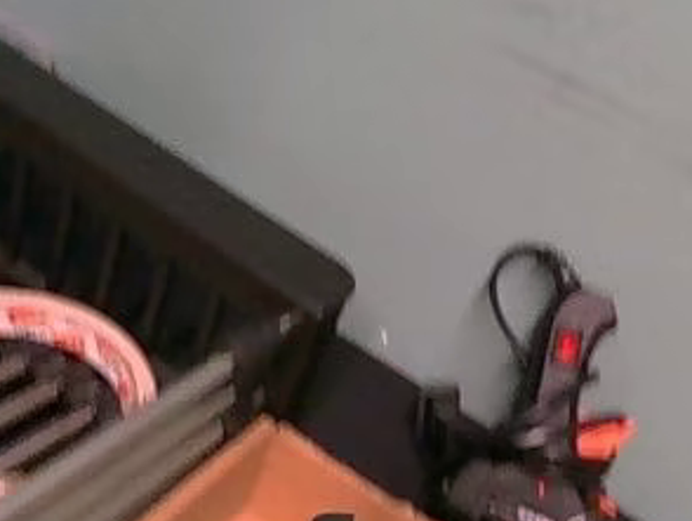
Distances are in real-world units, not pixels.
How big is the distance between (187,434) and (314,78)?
7.12 inches

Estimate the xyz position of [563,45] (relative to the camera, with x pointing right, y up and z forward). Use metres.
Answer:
(0.082, 0.081, 0.341)

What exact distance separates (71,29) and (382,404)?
235 mm

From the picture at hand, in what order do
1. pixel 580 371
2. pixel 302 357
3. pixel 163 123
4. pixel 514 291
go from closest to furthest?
pixel 302 357, pixel 580 371, pixel 514 291, pixel 163 123

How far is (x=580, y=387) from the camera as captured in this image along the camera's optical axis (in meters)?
0.347

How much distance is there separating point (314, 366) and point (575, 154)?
0.421ft

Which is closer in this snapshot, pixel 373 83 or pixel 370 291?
pixel 373 83

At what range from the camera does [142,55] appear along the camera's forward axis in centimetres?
45.4

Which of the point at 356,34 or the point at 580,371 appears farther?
the point at 356,34

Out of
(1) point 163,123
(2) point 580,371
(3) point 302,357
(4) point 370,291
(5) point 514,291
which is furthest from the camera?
(1) point 163,123

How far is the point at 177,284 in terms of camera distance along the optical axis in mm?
344

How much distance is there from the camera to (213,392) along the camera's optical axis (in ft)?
0.934

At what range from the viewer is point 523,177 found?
367 millimetres

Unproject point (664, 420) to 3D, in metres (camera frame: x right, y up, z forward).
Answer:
(0.132, -0.067, 0.369)

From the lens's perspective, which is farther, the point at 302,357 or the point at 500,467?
the point at 500,467

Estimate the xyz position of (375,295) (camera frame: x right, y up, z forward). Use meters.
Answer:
(0.014, -0.016, 0.428)

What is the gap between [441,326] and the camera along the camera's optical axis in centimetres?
41.3

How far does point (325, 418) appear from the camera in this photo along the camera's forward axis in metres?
0.396

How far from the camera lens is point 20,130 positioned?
0.353 metres

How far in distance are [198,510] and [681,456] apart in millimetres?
197

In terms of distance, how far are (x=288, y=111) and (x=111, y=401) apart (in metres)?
0.147

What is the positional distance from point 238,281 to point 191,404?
0.170 feet

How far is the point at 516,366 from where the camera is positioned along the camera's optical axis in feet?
1.304
